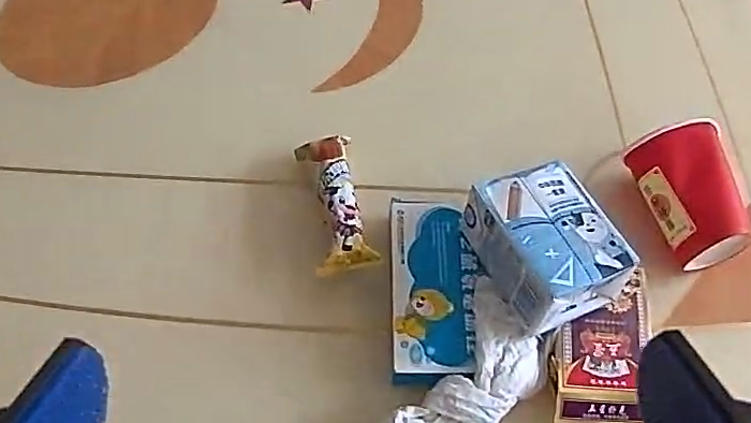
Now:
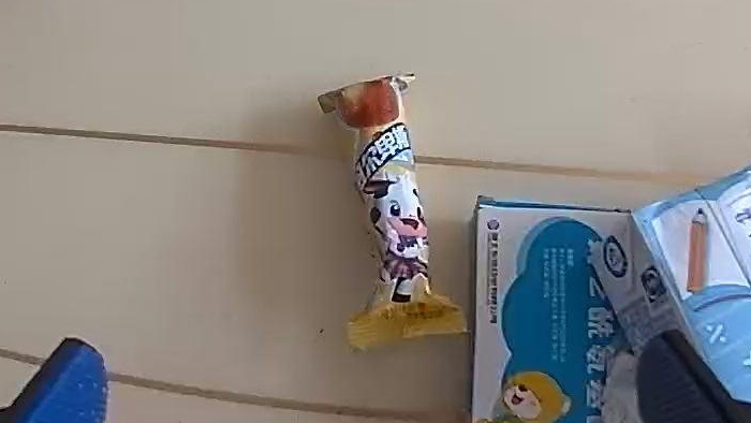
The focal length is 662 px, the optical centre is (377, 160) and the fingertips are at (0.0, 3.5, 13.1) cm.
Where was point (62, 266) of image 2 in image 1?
[122, 253]
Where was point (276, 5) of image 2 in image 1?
[265, 102]
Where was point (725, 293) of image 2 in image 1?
[531, 220]
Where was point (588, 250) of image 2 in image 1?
[459, 223]
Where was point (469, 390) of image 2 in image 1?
[390, 302]
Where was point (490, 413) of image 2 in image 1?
[403, 312]
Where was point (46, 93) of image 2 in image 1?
[112, 153]
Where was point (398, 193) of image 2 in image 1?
[343, 192]
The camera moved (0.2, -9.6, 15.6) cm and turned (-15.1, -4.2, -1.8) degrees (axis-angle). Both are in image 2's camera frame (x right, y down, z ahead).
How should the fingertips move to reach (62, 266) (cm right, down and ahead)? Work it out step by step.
In image 1: (122, 253)
Lens distortion: significant, but it mostly cancels in the depth
Without the rotation = (122, 253) rotated by (15.1, 4.2, 1.8) degrees = (177, 70)
Shift in y = 70 − 266 = -196 px
Pixels from centre = 70 − 160 = -90 px
Depth = (focal length × move down − pixels from centre × move ahead) ÷ shift = (662 × (-9.6) − (-90) × 15.6) ÷ (-196) = (-6355.2 − (-1404)) ÷ (-196) = -4951.2 ÷ (-196) = 25.3 cm
Right of the camera ≈ -13.2 cm
Down from the camera ≈ 4.5 cm
Offset = (right, down, depth) − fingertips = (-13.2, 4.5, 25.3) − (0.0, 3.5, 13.1) = (-13.2, 1.0, 12.2) cm
Between the fingers? no
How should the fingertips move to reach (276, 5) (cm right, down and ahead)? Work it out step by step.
In image 1: (265, 102)
Lens distortion: small
Without the rotation = (265, 102) rotated by (15.1, 4.2, 1.8) degrees = (314, -84)
Shift in y = -84 − 5 = -89 px
Pixels from centre = -84 − 160 = -244 px
Depth = (focal length × move down − pixels from centre × move ahead) ÷ shift = (662 × (-9.6) − (-244) × 15.6) ÷ (-89) = (-6355.2 − (-3806.4)) ÷ (-89) = -2548.8 ÷ (-89) = 28.6 cm
Right of the camera ≈ -4.5 cm
Down from the camera ≈ -6.9 cm
Offset = (right, down, depth) − fingertips = (-4.5, -6.9, 28.6) − (0.0, 3.5, 13.1) = (-4.5, -10.4, 15.5) cm
Between the fingers? no
